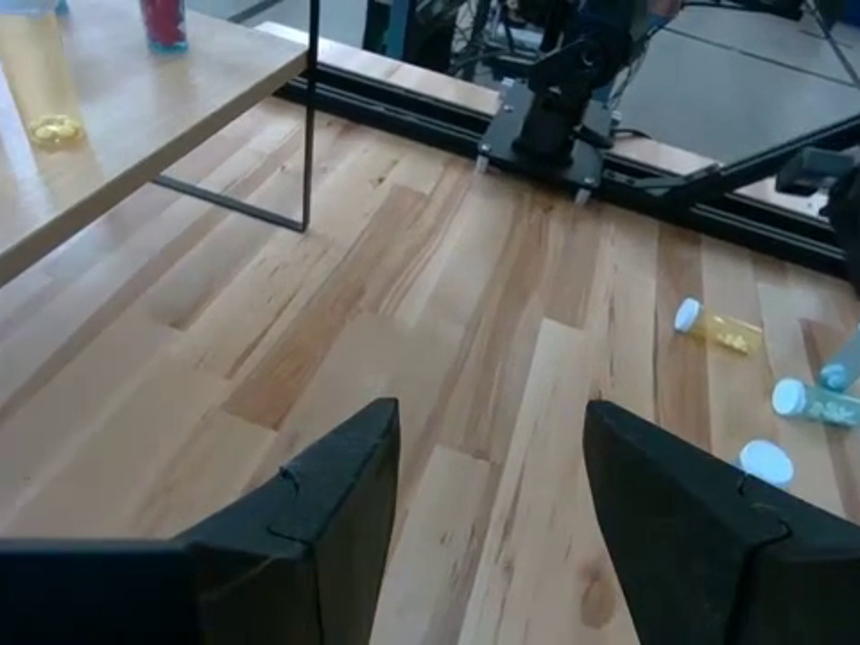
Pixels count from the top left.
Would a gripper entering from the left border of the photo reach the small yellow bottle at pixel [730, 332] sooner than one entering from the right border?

no

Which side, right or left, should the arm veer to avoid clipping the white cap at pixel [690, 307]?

left

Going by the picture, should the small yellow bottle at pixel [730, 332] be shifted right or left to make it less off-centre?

left

